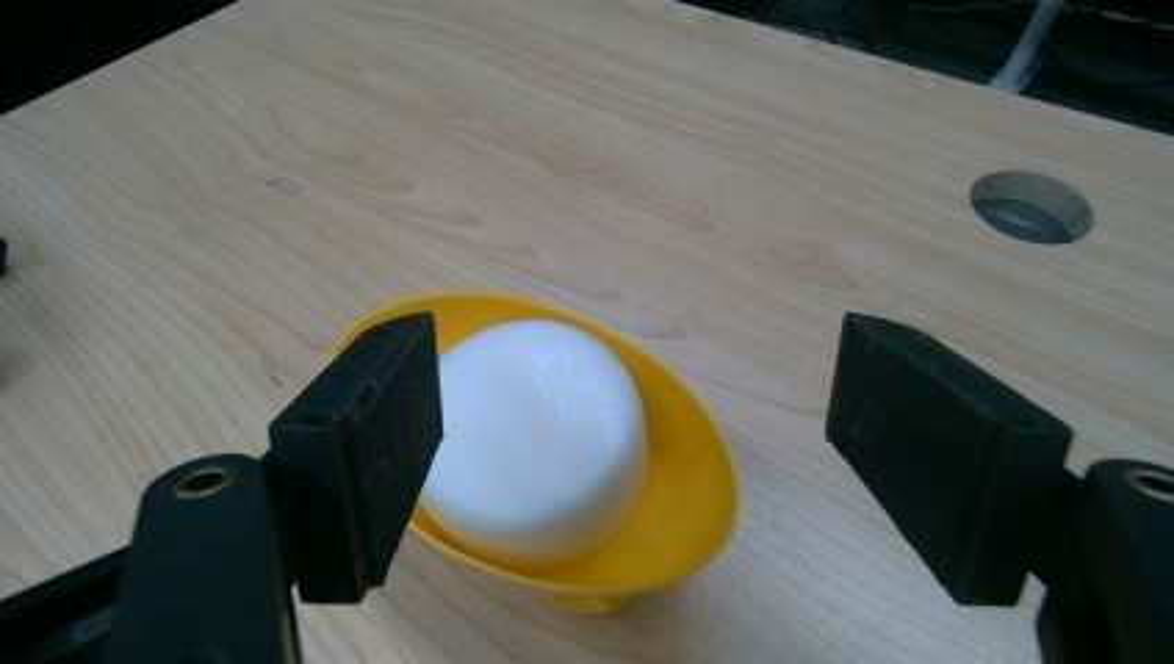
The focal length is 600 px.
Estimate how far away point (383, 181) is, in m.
0.32
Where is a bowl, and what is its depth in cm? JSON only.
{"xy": [674, 532], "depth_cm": 15.6}
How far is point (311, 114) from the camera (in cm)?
36.7
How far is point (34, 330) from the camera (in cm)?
27.9
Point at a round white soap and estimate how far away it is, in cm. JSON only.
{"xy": [535, 477], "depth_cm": 14.6}
